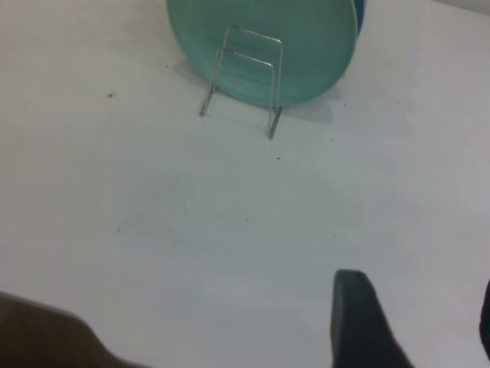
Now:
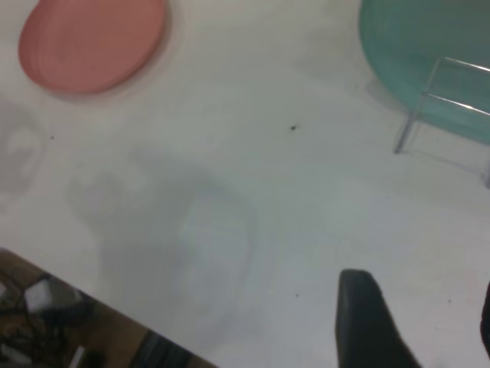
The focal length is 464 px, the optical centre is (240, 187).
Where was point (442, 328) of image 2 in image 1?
[243, 240]
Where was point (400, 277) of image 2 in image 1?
[209, 206]
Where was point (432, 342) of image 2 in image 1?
[237, 251]
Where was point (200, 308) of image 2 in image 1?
[20, 252]
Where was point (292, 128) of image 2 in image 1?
[109, 95]
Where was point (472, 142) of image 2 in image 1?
[256, 108]
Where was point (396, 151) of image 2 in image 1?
[200, 114]
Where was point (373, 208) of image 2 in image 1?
[185, 156]
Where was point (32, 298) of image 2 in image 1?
out of view
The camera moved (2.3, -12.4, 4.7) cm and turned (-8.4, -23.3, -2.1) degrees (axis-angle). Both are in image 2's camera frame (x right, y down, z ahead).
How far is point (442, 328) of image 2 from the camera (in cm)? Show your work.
In image 1: (243, 240)
Lens distortion: small
With the camera's turn undone = (243, 240) rotated by (8.4, 23.3, 2.1) degrees = (442, 176)
Disparity in y = 176 - 328 = -152 px
Pixels from centre = 176 - 187 = -11 px
Depth = (focal length * move down - pixels from centre * move ahead) / disparity = (464 * (-12.4) - (-11) * 4.7) / (-152) = (-5753.6 - (-51.7)) / (-152) = -5701.9 / (-152) = 37.5 cm
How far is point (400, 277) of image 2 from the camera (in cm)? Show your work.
In image 1: (209, 206)
Lens distortion: small
With the camera's turn undone = (209, 206) rotated by (8.4, 23.3, 2.1) degrees = (405, 138)
Disparity in y = 138 - 277 = -139 px
Pixels from centre = 138 - 187 = -49 px
Depth = (focal length * move down - pixels from centre * move ahead) / disparity = (464 * (-12.4) - (-49) * 4.7) / (-139) = (-5753.6 - (-230.3)) / (-139) = -5523.3 / (-139) = 39.7 cm
